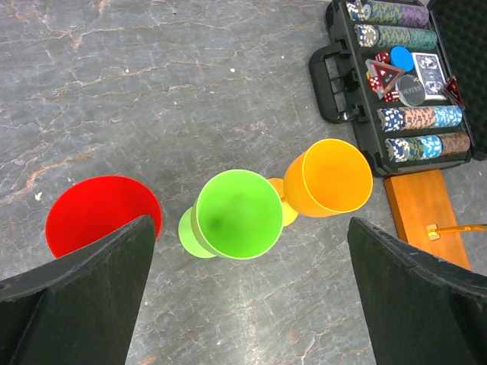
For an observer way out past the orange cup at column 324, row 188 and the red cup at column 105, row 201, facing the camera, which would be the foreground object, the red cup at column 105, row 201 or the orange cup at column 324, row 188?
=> the orange cup
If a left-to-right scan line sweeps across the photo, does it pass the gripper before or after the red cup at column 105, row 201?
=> after
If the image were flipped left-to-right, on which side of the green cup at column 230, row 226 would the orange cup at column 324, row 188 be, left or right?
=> left
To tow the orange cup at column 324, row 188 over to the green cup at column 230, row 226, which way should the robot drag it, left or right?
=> left
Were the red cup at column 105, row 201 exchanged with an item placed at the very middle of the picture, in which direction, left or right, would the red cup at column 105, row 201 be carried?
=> right
